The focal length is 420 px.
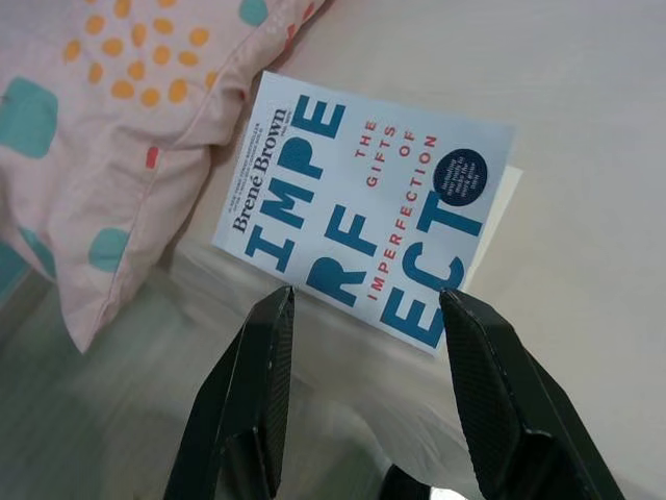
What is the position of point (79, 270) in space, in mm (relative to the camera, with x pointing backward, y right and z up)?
(-295, -176, -18)

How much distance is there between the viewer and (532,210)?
283mm

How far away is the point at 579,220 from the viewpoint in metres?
0.274

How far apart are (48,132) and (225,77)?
0.132 metres

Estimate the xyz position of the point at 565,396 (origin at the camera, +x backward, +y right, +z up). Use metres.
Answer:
(-0.074, 0.040, -0.026)

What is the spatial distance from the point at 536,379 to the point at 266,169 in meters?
0.281

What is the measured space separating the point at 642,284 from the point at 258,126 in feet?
0.917

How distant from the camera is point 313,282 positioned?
303 mm

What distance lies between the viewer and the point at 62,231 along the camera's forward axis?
28.9cm

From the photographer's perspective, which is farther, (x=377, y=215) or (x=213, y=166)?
(x=213, y=166)

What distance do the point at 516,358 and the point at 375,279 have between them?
204 mm

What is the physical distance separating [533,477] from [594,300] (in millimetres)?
214

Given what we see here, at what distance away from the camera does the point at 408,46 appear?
0.396m

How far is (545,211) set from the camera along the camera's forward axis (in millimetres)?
281

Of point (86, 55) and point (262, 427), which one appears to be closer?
point (262, 427)

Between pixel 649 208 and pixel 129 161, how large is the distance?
0.349 metres

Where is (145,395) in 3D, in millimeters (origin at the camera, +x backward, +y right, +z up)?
(-807, -357, -286)

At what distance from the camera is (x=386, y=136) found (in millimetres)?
289

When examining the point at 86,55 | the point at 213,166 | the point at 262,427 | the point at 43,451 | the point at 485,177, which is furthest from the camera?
the point at 43,451

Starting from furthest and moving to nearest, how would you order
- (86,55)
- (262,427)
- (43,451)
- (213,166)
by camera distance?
(43,451), (213,166), (86,55), (262,427)

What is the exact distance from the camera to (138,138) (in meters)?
0.301

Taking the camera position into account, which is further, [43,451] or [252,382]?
[43,451]

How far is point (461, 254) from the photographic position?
25.8 centimetres
